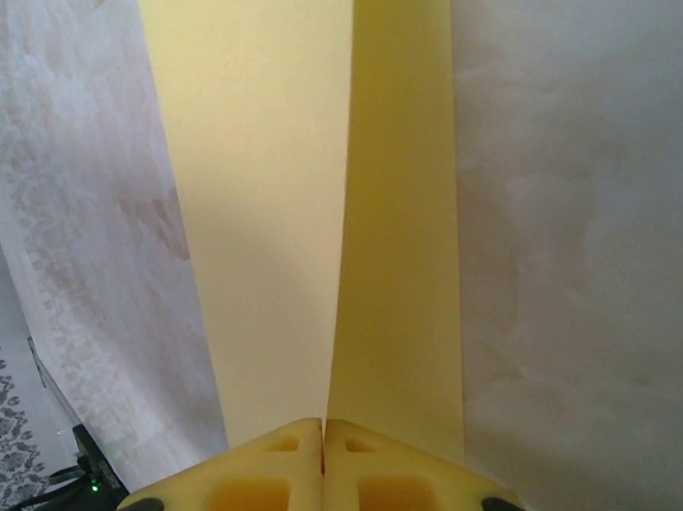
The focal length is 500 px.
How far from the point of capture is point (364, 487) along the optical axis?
0.230ft

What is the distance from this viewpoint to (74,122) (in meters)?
0.215

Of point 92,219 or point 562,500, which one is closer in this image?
point 562,500

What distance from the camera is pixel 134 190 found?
0.185 m

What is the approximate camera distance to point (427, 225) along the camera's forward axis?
8.5cm

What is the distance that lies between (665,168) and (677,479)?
4.2cm

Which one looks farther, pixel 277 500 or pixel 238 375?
pixel 238 375

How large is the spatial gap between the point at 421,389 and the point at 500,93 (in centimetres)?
5.6

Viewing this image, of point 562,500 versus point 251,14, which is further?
point 251,14

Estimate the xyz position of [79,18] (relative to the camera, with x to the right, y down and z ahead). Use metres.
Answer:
(-0.094, -0.085, 0.174)

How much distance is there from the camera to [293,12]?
0.095 meters

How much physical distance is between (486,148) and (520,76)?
11mm

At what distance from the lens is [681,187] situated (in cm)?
5.8

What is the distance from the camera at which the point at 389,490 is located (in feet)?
0.235

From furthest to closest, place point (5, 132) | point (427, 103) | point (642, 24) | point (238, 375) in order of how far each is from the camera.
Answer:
point (5, 132), point (238, 375), point (427, 103), point (642, 24)

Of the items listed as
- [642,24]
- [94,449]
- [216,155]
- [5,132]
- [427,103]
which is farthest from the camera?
[94,449]

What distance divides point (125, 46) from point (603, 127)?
14.4cm

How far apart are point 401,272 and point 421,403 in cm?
2.7

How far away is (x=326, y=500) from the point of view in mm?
63

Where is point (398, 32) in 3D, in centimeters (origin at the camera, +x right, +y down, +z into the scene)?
(0.9, -3.5, 7.8)

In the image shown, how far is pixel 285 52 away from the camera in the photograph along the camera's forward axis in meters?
0.100

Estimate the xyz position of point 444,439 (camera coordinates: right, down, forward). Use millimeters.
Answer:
(20, 36, 98)
